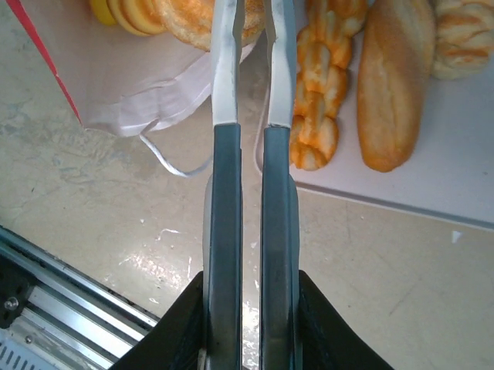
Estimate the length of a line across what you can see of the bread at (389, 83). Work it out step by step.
Real size ≈ 6.4 cm
Edges: (358, 79), (426, 89)
Size in pixels = √((426 - 358)² + (89 - 79)²) = 69 px
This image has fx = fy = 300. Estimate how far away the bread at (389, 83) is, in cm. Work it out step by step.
Depth = focal length × real size / size in pixels = 300 × 6.4 / 69 = 27.8 cm
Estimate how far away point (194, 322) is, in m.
0.067
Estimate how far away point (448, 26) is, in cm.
29.1
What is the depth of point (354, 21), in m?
0.327
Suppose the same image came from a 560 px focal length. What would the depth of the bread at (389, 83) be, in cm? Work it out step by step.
Depth = focal length × real size / size in pixels = 560 × 6.4 / 69 = 51.9 cm
